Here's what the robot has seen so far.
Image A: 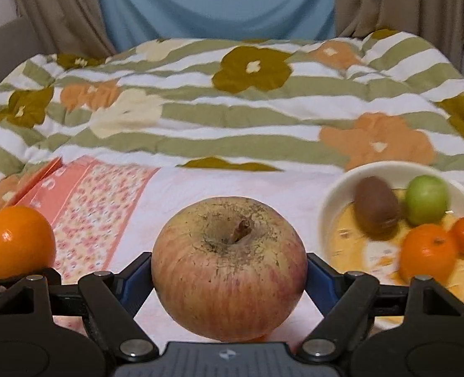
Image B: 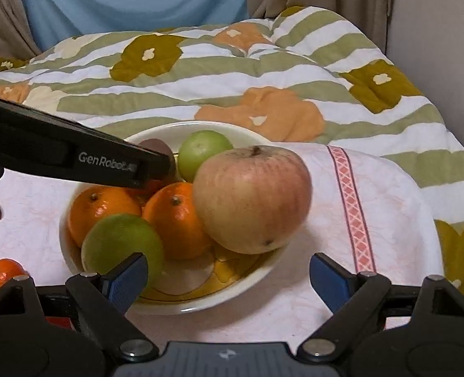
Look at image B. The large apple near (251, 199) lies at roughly 16 cm from the camera.
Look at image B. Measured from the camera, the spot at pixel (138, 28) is 132 cm away.
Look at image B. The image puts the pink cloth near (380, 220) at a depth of 24 cm.
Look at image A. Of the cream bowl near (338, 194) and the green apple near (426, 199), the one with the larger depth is the cream bowl.
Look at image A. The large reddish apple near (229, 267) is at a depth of 10 cm.
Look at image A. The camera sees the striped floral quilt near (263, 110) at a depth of 78 cm.
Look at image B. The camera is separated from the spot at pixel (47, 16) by 122 cm.
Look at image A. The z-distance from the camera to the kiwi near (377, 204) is 27 cm.
